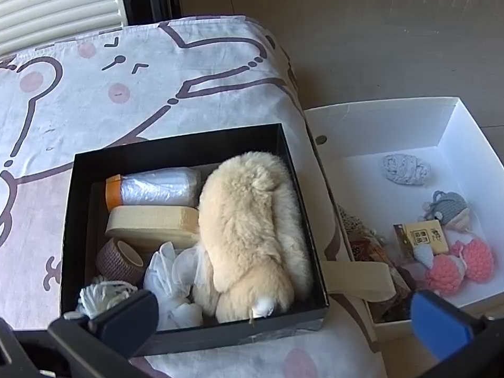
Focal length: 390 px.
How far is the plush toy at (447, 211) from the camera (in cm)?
57.4
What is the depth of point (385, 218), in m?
0.56
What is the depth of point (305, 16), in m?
0.89
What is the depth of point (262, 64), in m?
0.50
